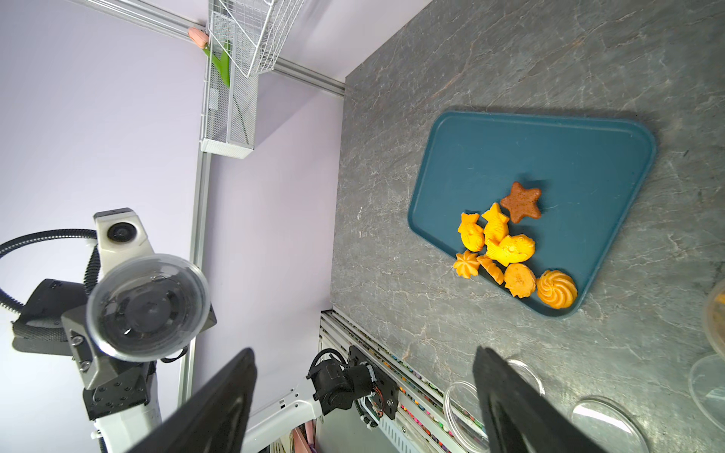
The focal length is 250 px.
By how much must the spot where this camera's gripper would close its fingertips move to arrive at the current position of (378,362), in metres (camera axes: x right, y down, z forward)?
(0.032, 0.265, 0.509)

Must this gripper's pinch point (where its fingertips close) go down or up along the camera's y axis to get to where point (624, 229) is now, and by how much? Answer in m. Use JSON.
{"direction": "up", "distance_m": 0.042}

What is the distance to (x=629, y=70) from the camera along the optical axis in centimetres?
27.1

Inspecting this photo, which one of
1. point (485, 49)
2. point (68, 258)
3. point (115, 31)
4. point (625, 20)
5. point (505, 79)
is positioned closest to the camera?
point (625, 20)

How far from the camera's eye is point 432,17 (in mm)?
516

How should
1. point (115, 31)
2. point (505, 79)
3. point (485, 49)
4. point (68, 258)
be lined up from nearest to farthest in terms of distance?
point (505, 79) → point (485, 49) → point (68, 258) → point (115, 31)

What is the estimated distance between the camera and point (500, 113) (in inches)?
14.97

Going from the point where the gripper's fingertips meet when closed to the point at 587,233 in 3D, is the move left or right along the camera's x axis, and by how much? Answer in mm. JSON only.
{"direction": "right", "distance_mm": 255}

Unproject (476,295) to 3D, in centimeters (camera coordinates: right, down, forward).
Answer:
(17.8, 11.2, 40.4)

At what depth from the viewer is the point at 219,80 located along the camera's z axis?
67.2 cm

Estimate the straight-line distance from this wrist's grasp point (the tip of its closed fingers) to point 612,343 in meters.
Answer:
0.323

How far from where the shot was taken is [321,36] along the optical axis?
0.644 meters

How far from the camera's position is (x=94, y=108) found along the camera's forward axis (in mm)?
562

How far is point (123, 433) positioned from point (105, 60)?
27.77 inches

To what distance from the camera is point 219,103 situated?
26.26 inches

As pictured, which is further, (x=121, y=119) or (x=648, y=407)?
(x=121, y=119)

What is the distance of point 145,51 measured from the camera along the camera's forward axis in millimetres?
610

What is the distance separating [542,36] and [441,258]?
0.337m

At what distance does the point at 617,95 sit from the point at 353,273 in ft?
1.966

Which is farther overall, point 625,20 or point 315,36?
point 315,36

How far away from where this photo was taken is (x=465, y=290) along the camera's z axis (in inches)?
16.62

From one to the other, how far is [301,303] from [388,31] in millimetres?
749

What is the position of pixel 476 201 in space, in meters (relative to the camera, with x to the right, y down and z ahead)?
(0.181, -0.029, 0.411)

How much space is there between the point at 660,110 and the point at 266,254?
796mm

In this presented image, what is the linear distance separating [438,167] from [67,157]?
2.547ft

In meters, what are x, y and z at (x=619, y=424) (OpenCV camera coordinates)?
(0.263, 0.198, 0.262)

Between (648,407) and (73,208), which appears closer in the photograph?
(648,407)
